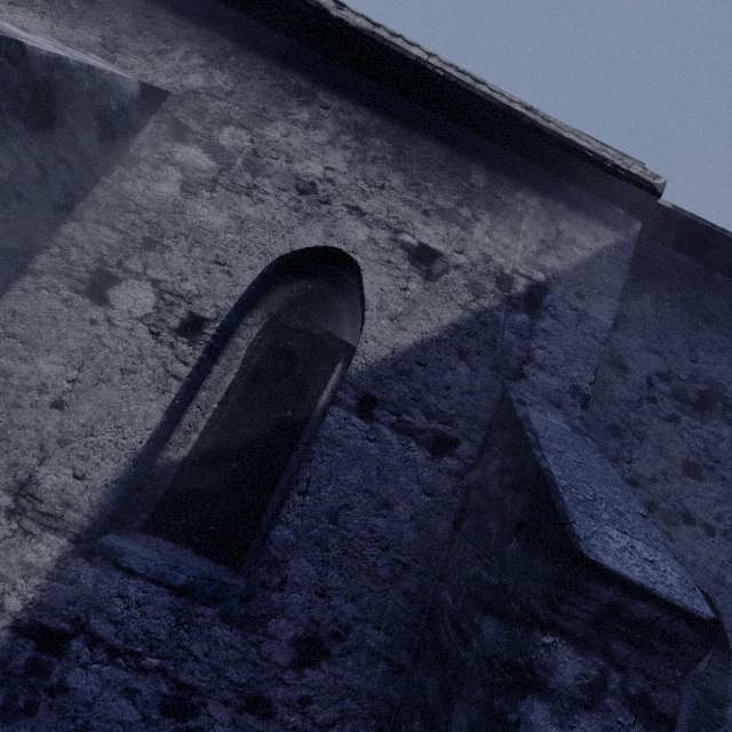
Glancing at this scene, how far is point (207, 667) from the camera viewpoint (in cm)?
229

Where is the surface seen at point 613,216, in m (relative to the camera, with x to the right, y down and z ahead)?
(2.38, -1.43, 3.52)

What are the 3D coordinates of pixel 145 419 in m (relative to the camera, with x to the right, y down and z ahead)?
(-1.54, 0.37, 2.56)

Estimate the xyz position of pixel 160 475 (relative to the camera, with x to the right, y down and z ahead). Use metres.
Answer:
(-1.58, 0.84, 2.81)

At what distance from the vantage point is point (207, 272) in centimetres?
286

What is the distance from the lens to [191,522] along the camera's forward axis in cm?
277

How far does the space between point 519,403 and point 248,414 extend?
212 cm

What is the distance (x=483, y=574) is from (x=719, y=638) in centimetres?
293

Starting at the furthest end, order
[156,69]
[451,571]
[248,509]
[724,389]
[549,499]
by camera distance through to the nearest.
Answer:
[724,389], [156,69], [248,509], [451,571], [549,499]

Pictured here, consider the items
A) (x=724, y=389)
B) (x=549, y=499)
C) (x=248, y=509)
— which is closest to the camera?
(x=549, y=499)

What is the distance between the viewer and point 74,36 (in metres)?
3.17

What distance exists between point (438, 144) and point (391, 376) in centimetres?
228

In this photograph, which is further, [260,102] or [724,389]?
[724,389]

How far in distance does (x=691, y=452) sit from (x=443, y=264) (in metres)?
2.96

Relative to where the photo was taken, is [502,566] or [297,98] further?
[297,98]

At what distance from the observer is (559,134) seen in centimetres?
313

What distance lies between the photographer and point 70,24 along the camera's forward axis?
3.19m

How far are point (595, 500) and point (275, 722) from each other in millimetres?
2349

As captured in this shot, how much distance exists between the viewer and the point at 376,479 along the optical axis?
268cm

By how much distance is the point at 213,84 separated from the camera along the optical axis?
3250 mm

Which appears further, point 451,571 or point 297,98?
point 297,98

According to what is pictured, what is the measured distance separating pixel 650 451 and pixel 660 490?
0.35 meters

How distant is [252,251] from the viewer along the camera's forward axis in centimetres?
295
